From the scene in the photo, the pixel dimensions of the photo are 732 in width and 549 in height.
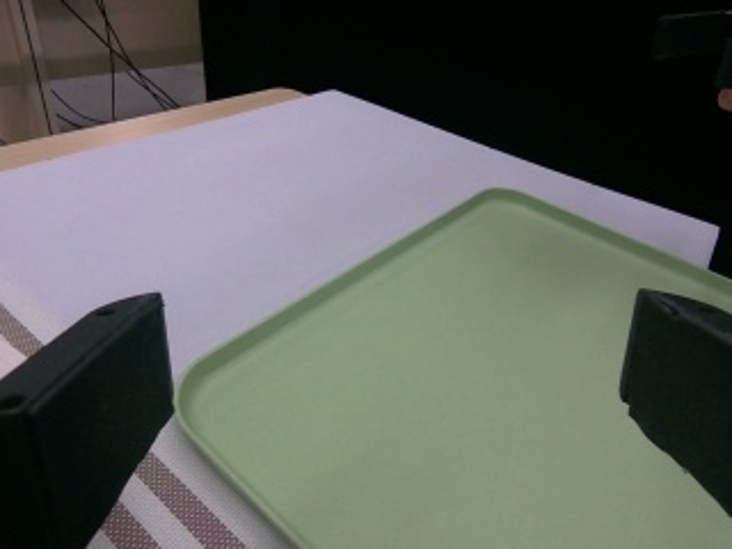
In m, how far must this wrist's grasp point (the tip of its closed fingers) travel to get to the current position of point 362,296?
0.231

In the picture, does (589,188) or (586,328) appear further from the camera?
(589,188)

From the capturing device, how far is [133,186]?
16.78 inches

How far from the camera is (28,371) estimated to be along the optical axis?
0.066 meters

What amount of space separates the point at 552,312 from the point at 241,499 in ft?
0.811

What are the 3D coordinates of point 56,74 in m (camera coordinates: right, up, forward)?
(-0.952, 0.615, 1.496)

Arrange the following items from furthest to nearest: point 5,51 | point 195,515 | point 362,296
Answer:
point 5,51
point 362,296
point 195,515

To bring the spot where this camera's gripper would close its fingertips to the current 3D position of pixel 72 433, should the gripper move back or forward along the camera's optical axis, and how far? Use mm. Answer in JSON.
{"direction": "back", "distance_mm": 50}

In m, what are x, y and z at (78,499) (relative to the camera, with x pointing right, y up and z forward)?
(-0.038, -0.030, 0.065)

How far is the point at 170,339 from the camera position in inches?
11.38

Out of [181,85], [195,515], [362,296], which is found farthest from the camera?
[181,85]

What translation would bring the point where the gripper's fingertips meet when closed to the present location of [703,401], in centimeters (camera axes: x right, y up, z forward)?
(4.3, -1.2, -3.9)

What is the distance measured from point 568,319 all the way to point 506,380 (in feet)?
0.287

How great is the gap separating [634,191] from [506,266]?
20.95 inches

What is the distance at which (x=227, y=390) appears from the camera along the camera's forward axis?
0.859 ft

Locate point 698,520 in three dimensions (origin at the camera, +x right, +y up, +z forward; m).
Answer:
(0.160, -0.118, 0.240)

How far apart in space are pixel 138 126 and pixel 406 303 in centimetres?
41.1

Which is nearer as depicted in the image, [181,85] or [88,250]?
[88,250]

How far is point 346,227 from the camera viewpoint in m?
0.424

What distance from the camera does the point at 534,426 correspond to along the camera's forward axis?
27.2 centimetres

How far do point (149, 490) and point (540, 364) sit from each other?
23.0cm

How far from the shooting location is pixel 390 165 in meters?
0.536

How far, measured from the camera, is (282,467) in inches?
9.08

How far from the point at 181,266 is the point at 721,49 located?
1.247 ft

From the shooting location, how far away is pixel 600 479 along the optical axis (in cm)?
25.0

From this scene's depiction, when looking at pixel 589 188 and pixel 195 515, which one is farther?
pixel 589 188

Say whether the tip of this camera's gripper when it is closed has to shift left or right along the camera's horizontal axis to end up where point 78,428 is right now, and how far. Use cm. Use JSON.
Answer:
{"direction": "left", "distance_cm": 4.6}
